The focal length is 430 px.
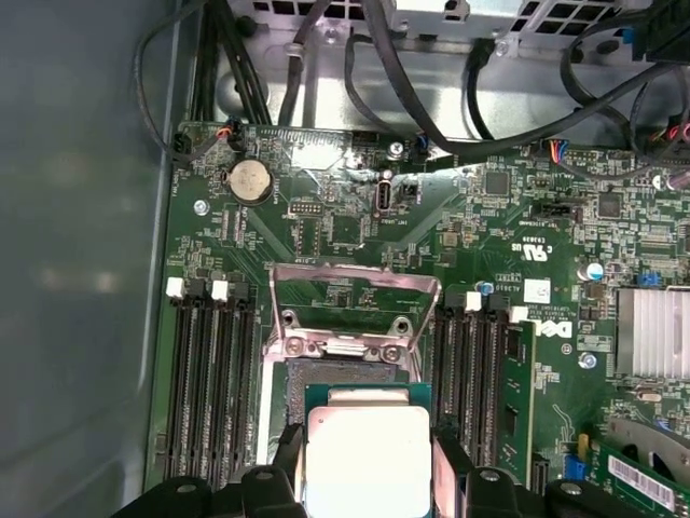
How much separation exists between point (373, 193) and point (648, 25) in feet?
0.43

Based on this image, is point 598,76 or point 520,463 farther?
point 598,76

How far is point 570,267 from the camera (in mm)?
213

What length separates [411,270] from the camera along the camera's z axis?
21.1 cm

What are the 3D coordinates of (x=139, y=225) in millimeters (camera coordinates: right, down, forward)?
(-90, -18, 188)

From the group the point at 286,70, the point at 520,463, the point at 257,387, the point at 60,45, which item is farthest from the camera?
the point at 286,70

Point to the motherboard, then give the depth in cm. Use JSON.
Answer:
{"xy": [322, 232], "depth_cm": 21.2}

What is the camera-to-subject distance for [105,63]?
15.1cm

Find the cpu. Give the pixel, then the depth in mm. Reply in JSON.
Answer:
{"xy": [367, 461], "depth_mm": 146}

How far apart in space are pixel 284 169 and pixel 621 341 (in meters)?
0.19

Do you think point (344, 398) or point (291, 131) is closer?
point (344, 398)

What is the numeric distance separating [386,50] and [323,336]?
12.0 cm

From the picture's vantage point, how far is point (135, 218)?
0.18m

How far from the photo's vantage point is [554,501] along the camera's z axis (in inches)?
4.01

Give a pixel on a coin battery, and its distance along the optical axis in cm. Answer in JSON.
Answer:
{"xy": [250, 181], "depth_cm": 20.7}

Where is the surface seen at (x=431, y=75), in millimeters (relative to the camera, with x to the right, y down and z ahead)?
(48, -104, 232)

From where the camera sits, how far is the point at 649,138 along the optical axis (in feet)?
0.72

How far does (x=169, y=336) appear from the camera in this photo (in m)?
0.21

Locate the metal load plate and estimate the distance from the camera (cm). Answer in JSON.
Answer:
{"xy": [356, 294], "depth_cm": 21.0}

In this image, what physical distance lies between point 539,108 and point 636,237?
8.5cm

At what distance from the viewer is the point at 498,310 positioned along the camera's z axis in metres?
0.20
